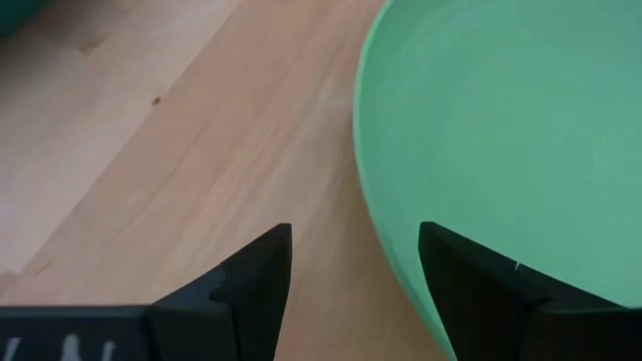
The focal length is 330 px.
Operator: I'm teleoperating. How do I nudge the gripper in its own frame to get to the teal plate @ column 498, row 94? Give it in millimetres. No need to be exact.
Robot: 83 millimeters right, 41 millimeters up, 83 millimeters forward
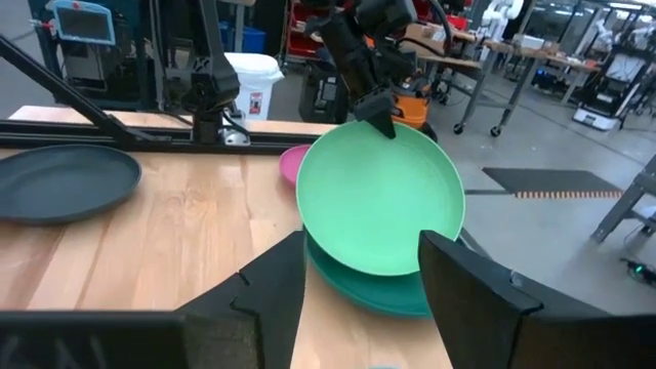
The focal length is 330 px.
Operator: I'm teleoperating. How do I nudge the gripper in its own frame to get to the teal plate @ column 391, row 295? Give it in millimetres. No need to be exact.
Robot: 67 millimeters right, 222 millimeters down, 249 millimeters forward
